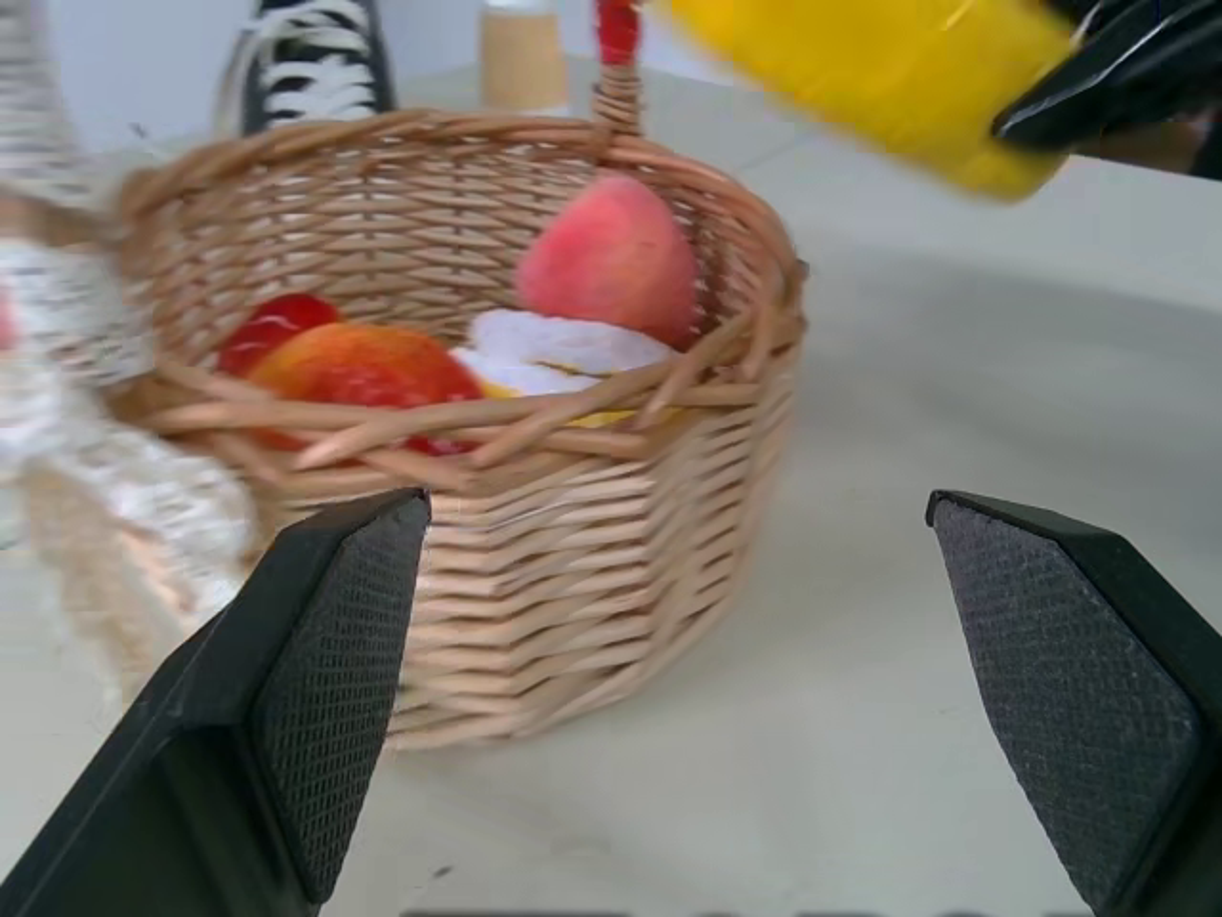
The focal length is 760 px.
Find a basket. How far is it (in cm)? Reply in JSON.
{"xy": [573, 553], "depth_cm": 16.5}
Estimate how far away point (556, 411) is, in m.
0.14
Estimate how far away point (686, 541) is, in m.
0.19
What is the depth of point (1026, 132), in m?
0.15
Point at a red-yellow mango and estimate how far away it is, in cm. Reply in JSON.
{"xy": [363, 363], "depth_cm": 17.8}
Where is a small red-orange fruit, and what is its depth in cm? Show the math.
Position in the image: (275, 323)
Edge pixels: (218, 364), (317, 299)
Apparent size = sqrt((317 - 218)^2 + (364 - 299)^2) = 118 px
Physical size ≈ 4.1 cm
Depth = focal length * physical size / apparent size = 760 * 4.1 / 118 = 26.4 cm
